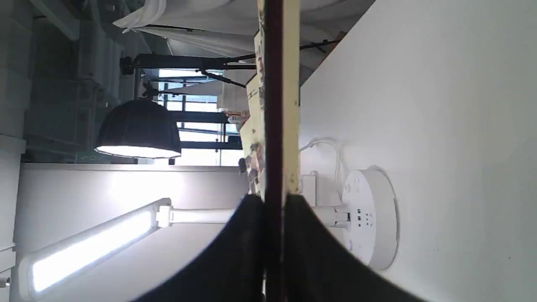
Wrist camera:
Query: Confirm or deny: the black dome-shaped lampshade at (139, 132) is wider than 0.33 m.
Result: Yes.
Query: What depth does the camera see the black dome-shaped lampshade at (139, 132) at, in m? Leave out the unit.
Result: 3.40
